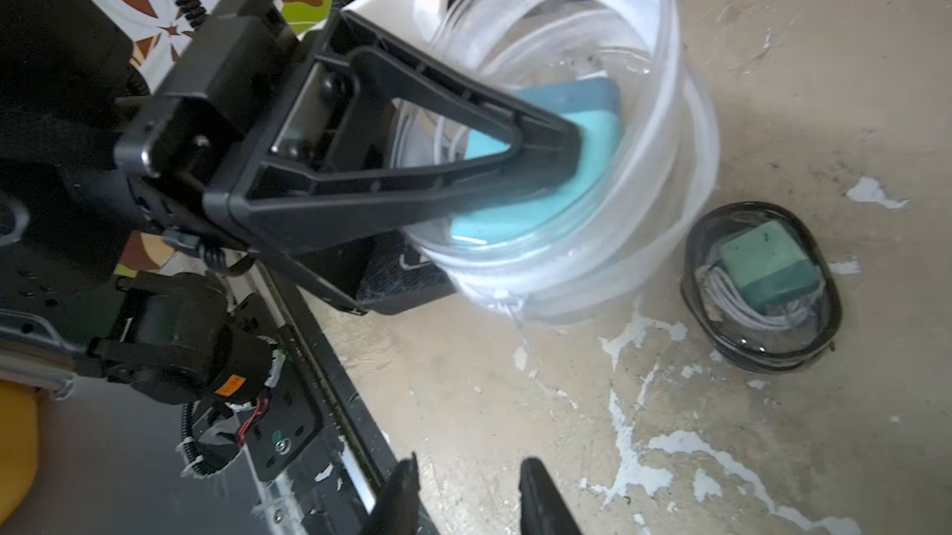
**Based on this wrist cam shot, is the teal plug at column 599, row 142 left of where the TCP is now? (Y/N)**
N.

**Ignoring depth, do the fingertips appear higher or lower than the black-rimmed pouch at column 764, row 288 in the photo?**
Lower.

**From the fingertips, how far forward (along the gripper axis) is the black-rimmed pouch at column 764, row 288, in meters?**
0.161 m.

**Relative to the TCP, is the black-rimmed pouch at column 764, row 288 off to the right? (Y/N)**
Y.

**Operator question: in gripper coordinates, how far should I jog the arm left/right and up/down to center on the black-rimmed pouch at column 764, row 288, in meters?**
Right: 0.191 m, down: 0.046 m.

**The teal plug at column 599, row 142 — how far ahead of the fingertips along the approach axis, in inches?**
1.4 in.

